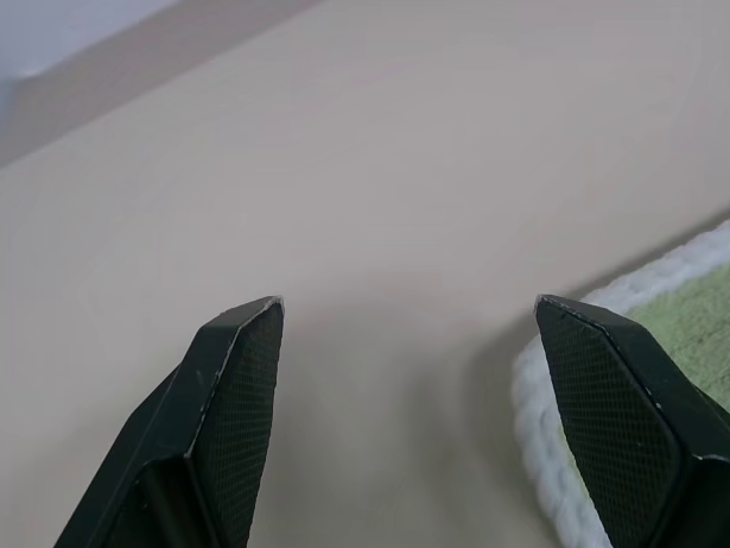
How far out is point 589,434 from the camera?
0.08 metres

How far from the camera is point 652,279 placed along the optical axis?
0.14m

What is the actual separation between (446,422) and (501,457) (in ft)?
0.06

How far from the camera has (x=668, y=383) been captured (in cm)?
6.4

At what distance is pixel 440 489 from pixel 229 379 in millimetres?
80

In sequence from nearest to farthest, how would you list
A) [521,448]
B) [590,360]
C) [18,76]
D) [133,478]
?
[133,478] < [590,360] < [521,448] < [18,76]

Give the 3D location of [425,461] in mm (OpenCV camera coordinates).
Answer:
(17, 52, 130)

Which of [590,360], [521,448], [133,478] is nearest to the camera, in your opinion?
[133,478]

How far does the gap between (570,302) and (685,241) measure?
8.6 centimetres

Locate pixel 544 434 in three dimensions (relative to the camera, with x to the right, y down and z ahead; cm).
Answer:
(4.9, 4.4, 12.6)

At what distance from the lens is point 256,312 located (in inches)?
3.35

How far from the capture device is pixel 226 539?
0.212 ft

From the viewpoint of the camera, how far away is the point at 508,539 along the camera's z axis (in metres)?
0.11

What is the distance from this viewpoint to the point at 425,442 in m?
0.13

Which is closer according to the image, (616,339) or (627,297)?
(616,339)

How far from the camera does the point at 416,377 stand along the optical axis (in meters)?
0.15

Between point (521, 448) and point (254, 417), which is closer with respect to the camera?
point (254, 417)

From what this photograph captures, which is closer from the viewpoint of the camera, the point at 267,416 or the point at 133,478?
the point at 133,478

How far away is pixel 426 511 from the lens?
12.0 cm

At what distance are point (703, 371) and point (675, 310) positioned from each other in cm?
1.9

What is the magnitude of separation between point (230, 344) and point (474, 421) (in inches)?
3.45

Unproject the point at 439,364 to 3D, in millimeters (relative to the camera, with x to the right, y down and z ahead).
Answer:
(24, 29, 149)

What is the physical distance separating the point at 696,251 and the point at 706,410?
0.352ft
